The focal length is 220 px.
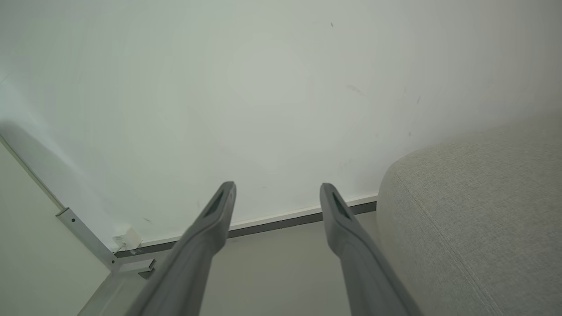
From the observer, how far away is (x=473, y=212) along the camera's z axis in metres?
0.24

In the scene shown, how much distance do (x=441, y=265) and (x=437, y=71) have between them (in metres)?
0.50

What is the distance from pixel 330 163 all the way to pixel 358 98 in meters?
0.21

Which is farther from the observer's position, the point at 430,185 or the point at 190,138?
the point at 190,138

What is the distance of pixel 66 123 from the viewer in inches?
27.28

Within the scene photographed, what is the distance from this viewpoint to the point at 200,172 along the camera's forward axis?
0.74 m

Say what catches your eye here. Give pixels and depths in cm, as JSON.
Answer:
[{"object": "seat", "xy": [473, 210], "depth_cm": 24.6}]

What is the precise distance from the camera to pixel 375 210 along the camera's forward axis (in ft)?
2.46

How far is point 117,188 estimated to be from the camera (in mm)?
815

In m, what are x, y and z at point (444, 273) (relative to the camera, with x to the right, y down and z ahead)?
(0.190, 0.111, 0.236)

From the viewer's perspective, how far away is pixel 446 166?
0.32 meters

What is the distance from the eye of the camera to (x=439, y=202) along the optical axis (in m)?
0.28

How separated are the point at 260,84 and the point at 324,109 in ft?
0.62

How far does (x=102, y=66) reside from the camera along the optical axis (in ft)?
1.94

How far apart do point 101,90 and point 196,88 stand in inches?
11.87

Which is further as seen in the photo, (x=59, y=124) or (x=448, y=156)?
(x=59, y=124)

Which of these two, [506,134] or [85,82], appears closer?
[506,134]

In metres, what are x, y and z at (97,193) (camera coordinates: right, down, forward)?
(-0.724, 0.072, 0.840)
